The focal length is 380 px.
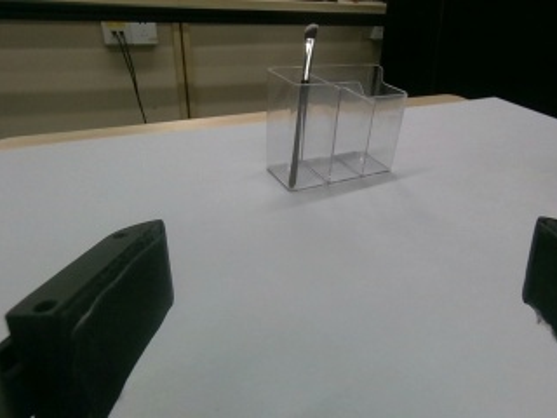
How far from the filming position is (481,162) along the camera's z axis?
17.00 inches

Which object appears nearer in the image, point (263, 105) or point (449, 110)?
point (449, 110)

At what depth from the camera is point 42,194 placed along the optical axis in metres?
0.335

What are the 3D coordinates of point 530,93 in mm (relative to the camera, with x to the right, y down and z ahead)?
(781, -360, 1102)

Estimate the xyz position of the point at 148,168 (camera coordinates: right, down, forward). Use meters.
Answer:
(-0.127, -0.041, 0.384)

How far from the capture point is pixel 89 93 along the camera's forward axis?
135.9 centimetres

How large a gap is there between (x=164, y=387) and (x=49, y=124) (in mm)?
1425

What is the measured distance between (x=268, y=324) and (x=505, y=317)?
15.1cm

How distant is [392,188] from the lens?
0.367 meters

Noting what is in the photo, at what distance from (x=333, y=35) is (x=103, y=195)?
1609 mm

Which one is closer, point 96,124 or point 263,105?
point 96,124

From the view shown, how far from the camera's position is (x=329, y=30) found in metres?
1.666

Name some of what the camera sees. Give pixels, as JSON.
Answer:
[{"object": "clear plastic organiser", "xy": [336, 122]}]

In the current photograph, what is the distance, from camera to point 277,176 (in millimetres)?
370

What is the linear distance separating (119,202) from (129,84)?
1234mm

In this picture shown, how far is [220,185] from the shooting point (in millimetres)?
360

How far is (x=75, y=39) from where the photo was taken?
1266 mm

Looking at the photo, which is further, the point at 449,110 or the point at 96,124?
the point at 96,124
